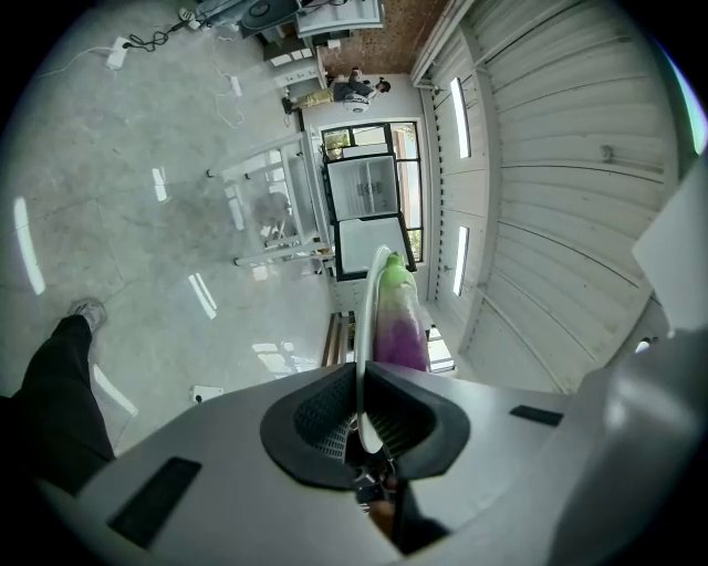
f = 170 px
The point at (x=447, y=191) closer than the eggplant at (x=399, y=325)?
No
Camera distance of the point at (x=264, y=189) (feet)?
Looks like 5.1 feet.
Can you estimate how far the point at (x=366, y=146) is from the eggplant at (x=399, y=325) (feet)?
That's roughly 12.1 feet.
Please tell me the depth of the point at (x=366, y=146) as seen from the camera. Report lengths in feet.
I'd estimate 8.9 feet.
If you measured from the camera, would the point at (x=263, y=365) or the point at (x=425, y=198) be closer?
The point at (x=263, y=365) sits closer.
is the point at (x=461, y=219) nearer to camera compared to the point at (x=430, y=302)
Yes
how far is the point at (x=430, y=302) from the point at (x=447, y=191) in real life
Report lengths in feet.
About 10.0 feet, straight-line.
